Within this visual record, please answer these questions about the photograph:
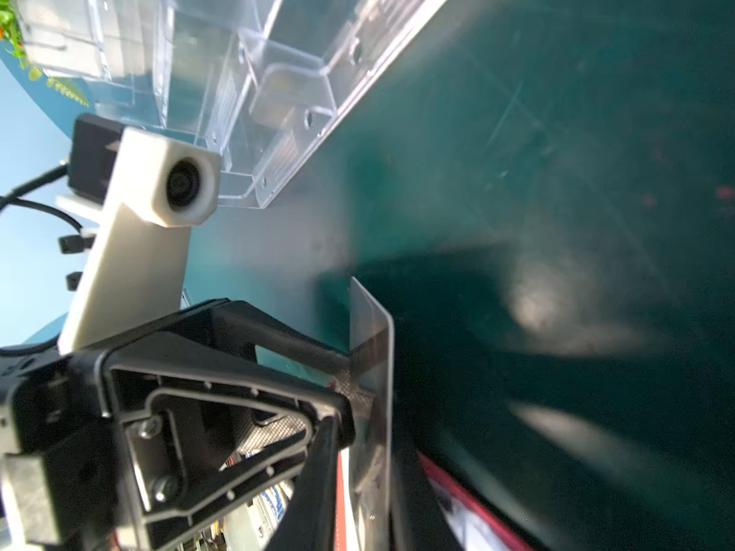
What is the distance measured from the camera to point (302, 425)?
11.8 centimetres

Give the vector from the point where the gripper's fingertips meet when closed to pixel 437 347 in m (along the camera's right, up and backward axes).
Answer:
(0.023, 0.027, -0.001)

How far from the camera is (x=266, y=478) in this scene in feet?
0.392

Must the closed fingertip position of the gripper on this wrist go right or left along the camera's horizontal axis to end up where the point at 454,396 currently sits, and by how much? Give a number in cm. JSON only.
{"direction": "right", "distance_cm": 2.7}

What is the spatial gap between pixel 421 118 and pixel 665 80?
0.162 ft

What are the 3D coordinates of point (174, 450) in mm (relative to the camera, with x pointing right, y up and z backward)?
(-72, -60, -112)

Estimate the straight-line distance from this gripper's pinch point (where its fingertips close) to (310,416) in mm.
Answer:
25

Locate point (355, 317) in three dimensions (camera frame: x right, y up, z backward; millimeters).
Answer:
(-5, -14, -114)

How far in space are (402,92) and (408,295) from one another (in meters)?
0.057

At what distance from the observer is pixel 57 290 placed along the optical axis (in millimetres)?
484

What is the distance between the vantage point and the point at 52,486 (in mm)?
83

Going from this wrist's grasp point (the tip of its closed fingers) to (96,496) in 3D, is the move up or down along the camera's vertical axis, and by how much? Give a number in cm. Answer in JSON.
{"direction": "down", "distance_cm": 2.0}

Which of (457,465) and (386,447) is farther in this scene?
(457,465)

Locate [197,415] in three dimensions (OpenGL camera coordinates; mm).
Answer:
(-67, -51, -120)

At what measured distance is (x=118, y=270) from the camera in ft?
0.374

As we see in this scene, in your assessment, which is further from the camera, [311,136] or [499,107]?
[311,136]

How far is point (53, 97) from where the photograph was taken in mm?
388

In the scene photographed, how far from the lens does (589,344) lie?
0.066 metres

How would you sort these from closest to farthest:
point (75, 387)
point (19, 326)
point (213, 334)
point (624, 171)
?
1. point (624, 171)
2. point (75, 387)
3. point (213, 334)
4. point (19, 326)

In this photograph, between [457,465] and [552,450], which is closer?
[552,450]

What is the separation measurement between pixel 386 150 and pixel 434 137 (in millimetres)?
19

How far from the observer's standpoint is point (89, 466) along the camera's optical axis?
0.095m

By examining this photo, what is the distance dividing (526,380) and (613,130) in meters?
0.052

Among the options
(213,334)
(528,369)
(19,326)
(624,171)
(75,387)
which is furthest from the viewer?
(19,326)

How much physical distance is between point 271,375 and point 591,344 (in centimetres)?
9.5

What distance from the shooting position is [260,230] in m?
0.197
